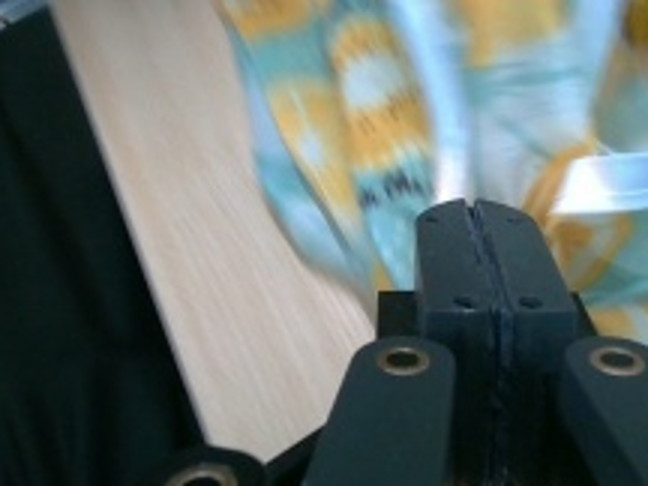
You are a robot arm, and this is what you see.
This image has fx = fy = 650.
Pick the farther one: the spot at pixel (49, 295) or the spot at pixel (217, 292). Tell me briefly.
Looks like the spot at pixel (49, 295).
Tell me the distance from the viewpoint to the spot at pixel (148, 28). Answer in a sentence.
The depth is 0.228 metres.
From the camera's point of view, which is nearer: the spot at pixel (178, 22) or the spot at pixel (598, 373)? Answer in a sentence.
The spot at pixel (598, 373) is nearer.
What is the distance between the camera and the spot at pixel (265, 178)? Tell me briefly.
Roughly 0.179 metres from the viewpoint.
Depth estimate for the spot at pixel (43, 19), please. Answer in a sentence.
It's 0.356 metres away.
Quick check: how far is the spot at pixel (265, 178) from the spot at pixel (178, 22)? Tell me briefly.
Straight line: 0.080 metres.
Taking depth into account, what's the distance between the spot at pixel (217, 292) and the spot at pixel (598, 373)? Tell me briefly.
Best guess: 0.125 metres.
